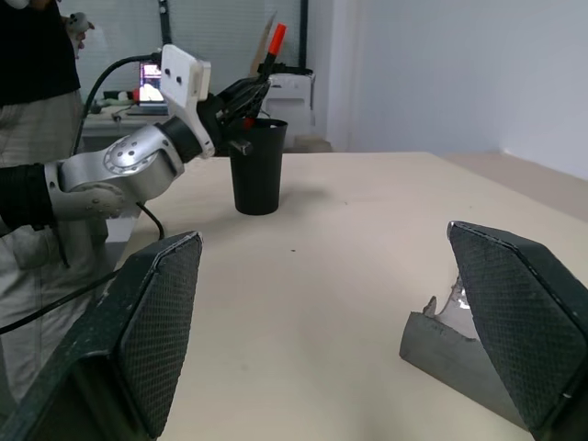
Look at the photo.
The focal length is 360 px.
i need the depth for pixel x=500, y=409 Looks like 207 millimetres.
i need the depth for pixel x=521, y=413 Looks like 71 millimetres.
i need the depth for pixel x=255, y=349 Looks like 252 millimetres.
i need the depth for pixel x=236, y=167 Looks like 435 millimetres.
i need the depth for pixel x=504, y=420 Looks like 205 millimetres.
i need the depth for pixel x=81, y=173 Looks like 325 millimetres.
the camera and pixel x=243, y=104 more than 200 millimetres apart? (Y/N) Y
